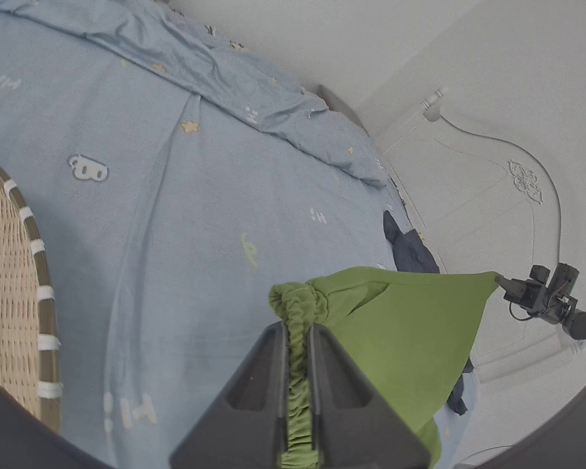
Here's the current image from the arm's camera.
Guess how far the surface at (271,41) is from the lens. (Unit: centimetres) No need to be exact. 106cm.
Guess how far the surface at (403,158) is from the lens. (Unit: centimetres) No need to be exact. 112cm.
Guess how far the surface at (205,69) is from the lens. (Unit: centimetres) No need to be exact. 38cm.
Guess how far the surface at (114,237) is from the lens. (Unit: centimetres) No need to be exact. 19cm.
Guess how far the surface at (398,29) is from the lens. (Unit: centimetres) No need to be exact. 101cm.
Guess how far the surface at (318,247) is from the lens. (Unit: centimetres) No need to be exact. 41cm.
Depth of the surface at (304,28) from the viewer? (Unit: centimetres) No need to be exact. 100cm.
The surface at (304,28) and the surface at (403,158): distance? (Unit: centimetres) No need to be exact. 101cm.
